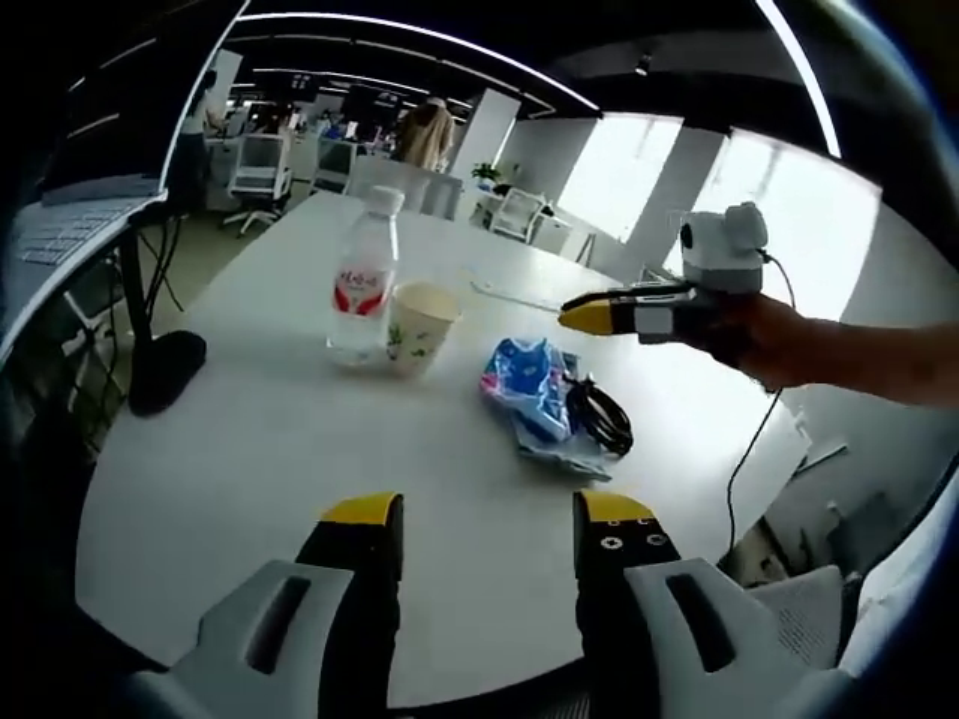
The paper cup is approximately 6 cm in width.
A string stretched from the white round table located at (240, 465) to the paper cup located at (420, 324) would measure 20 cm.
